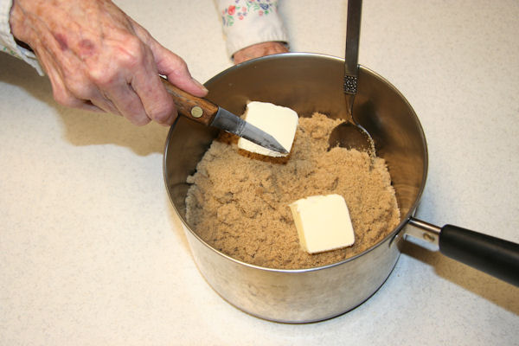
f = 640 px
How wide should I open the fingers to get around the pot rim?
18.5 cm
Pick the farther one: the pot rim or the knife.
the knife
